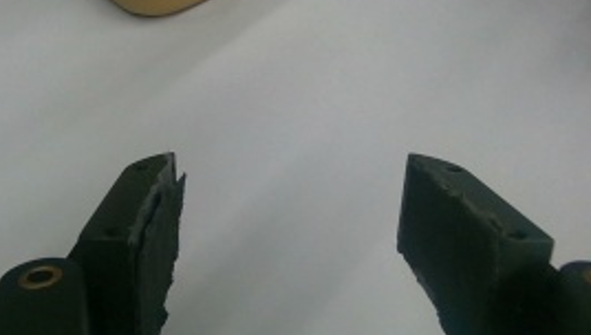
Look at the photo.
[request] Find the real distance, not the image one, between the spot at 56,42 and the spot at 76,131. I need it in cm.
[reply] 5.1 centimetres
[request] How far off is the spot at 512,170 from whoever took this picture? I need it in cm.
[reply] 22.2 centimetres
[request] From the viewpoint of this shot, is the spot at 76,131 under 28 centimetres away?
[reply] yes
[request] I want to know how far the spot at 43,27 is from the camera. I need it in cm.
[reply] 21.6 centimetres
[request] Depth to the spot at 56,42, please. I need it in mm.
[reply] 213 millimetres
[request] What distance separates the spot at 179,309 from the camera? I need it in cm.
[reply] 16.9 centimetres
